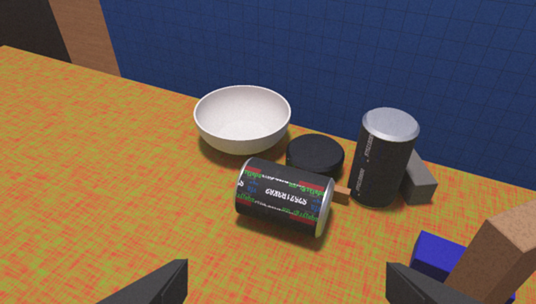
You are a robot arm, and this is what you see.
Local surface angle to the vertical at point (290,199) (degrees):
46
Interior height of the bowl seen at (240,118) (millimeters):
51
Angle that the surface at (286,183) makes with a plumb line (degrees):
71
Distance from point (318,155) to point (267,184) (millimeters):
121
